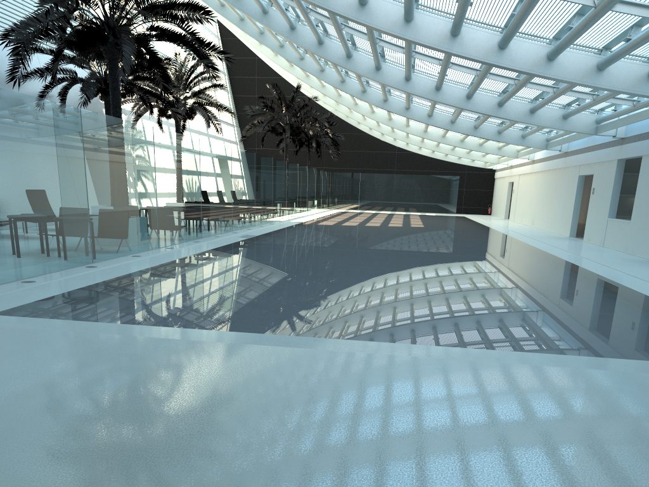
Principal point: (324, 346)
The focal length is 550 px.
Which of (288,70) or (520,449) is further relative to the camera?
(288,70)

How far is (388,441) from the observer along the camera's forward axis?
11.1ft

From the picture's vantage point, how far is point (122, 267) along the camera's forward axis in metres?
9.96

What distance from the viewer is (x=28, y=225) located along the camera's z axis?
329 inches

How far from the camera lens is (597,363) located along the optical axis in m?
5.21

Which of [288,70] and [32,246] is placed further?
[288,70]

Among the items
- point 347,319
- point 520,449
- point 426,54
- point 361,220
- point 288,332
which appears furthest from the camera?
point 361,220

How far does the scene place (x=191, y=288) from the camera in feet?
27.2

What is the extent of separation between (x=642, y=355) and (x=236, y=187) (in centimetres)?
1511

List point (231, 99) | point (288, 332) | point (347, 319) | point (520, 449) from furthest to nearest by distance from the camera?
1. point (231, 99)
2. point (347, 319)
3. point (288, 332)
4. point (520, 449)

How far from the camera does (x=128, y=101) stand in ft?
75.1

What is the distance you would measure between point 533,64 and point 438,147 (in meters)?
24.3

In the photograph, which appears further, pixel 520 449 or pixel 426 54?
pixel 426 54

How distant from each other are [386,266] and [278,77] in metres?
34.3

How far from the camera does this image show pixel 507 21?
10384mm

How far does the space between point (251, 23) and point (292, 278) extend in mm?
16172

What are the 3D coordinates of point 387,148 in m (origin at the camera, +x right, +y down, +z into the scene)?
(4.63, -14.56, 40.59)

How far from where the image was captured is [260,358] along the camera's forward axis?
4904mm

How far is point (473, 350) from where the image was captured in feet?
18.1

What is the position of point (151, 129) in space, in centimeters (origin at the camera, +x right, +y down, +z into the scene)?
(-378, -472, 1205)

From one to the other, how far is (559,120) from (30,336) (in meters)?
16.2

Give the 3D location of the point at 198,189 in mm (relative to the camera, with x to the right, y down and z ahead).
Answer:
(-3426, -4276, 15049)

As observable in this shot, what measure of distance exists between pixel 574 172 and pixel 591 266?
404 inches
